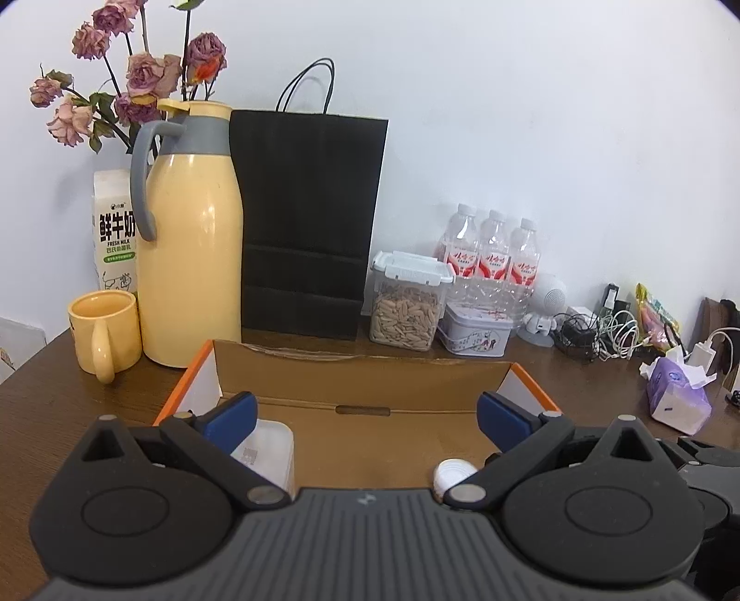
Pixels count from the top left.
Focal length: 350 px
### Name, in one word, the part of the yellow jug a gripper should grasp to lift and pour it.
Handle

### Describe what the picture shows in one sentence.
A robot gripper faces an open cardboard box on a dark brown table, with a yellow jug and mug, flowers, a black paper bag, a clear tub of snacks, water bottles and a tangle of cables behind and around it against a white wall.

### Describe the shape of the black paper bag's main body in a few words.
Upright and rectangular

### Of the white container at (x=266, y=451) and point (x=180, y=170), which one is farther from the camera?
point (x=180, y=170)

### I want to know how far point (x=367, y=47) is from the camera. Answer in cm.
about 47.2 cm

